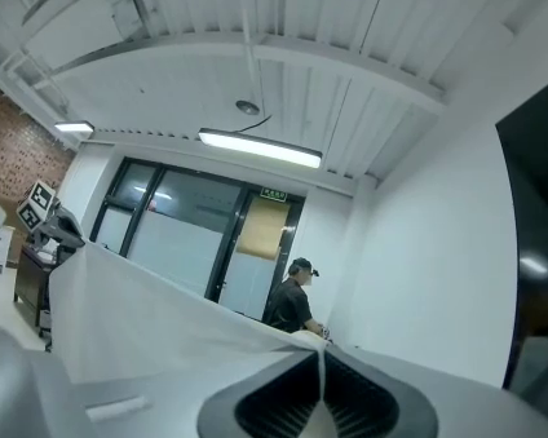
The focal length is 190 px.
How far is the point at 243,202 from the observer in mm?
2959

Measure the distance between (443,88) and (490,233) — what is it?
47.82 inches

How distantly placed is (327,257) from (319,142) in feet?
4.45

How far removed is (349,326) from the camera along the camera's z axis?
1.59 m

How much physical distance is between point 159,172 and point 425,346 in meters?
4.03

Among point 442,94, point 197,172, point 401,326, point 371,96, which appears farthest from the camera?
point 197,172

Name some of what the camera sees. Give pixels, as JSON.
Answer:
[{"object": "cloth", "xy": [142, 314]}]

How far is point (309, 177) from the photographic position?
2.55 metres

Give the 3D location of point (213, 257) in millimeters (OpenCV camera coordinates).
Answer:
(-852, 521, 2740)

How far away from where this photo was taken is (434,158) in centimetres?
101.6

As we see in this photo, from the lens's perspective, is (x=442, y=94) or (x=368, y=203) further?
(x=368, y=203)

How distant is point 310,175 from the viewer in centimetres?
256.1

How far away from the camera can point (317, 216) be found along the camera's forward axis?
2.48 metres

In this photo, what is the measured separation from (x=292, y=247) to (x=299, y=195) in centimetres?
83.7

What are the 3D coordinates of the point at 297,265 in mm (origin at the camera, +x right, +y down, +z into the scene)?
(206, 415, 1708)

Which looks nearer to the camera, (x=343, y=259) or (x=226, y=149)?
(x=343, y=259)

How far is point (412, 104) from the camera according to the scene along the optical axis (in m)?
1.21

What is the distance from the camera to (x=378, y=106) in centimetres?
140.5
